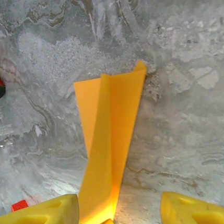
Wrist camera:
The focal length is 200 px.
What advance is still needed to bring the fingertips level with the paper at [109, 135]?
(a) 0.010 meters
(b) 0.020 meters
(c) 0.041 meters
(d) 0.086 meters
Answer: (d) 0.086 meters
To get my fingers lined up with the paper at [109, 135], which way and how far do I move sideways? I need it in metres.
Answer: 0.008 meters to the left
